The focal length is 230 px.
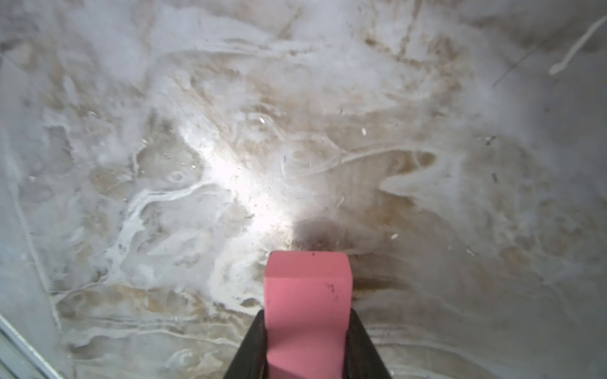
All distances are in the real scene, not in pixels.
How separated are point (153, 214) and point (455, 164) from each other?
13.4 centimetres

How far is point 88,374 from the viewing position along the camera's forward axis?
15.7 centimetres

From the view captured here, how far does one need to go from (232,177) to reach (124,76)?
0.063m

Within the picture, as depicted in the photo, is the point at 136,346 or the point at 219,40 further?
the point at 136,346

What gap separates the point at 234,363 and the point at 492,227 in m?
0.096

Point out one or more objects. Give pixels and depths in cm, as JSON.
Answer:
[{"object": "pink brick", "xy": [307, 285], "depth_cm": 7.3}]

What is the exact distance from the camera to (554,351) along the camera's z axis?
87 millimetres

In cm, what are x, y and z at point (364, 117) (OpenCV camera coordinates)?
(2.3, -2.5, 8.5)

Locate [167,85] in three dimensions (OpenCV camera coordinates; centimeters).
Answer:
(-5.8, -4.1, 10.0)

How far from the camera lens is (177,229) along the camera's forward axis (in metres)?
0.115

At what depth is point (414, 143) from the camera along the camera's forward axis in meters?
0.083

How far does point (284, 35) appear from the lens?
0.085 metres

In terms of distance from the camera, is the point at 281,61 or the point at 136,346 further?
the point at 136,346

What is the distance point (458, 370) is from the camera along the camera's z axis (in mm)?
97

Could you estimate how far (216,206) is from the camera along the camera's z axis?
10.7 centimetres

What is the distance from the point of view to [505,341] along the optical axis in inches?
3.55

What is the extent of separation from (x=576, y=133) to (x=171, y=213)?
0.521 feet
